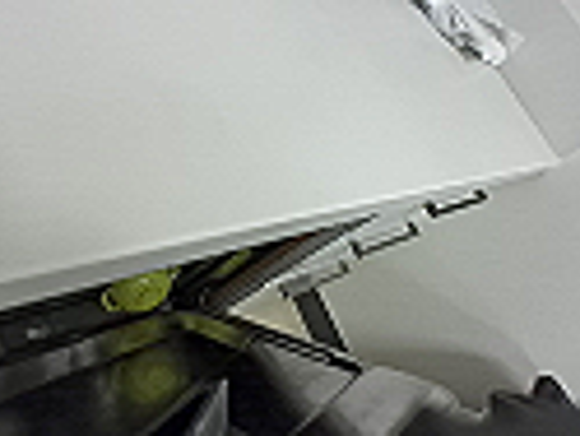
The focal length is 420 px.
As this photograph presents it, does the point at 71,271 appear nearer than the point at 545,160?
Yes

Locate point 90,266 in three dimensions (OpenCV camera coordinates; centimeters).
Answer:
(-8.9, 2.2, 18.8)

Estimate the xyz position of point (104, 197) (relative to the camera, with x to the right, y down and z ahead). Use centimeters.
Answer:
(-9.1, -1.0, 20.5)

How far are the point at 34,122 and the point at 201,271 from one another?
0.715 metres

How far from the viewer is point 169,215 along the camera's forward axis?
0.222 metres

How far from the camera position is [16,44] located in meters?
0.218

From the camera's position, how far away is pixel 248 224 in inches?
10.01

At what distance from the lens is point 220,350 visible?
0.763 meters

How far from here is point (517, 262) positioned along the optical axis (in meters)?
0.946

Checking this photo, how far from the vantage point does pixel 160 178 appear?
0.759 ft

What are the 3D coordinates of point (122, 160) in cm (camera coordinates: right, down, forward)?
(-8.9, -3.1, 22.3)

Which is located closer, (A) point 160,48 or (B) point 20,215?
(B) point 20,215

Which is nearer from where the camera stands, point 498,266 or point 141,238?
point 141,238

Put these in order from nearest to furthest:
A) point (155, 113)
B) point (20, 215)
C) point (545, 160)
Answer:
point (20, 215) < point (155, 113) < point (545, 160)

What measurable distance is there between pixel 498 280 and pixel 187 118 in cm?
92.0

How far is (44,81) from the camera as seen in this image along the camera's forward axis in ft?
0.714

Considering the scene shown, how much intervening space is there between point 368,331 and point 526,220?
21.61 inches

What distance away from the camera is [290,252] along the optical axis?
717mm

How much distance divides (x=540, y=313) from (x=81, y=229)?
1.000 metres

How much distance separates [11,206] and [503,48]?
101.7 cm

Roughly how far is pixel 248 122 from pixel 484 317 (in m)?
0.916

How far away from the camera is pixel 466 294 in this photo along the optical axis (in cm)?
103.7

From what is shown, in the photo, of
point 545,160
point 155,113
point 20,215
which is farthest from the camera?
point 545,160
